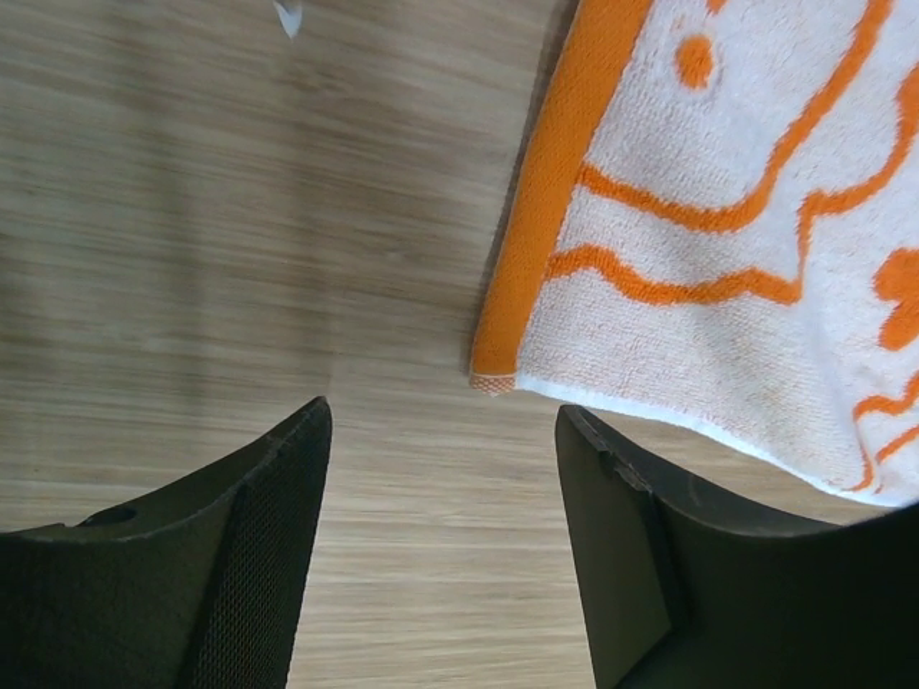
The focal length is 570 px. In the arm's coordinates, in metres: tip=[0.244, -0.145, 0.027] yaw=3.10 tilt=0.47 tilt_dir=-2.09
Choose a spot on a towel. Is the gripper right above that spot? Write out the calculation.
Towel: pixel (707, 273)
Going straight down, the gripper lands at: (434, 383)
Offset right in the picture ≈ 0.080 m
Offset up in the picture ≈ 0.029 m
Picture right, in the arm's axes = (cos(yaw), sin(yaw)) = (cos(3.10), sin(3.10)) = (-0.999, 0.042)
Picture up, in the arm's axes = (-sin(yaw), cos(yaw)) = (-0.042, -0.999)
Move = offset right × picture right + offset up × picture up = 0.080 × (-0.999, 0.042) + 0.029 × (-0.042, -0.999) = (-0.081, -0.026) m
Goal = tip + move = (0.244, -0.145) + (-0.081, -0.026) = (0.163, -0.171) m
Distance to move = √((-0.081)² + (-0.026)²) = 0.085 m
Lined up (within 0.02 m)? 0.085 ≥ 0.02, so no
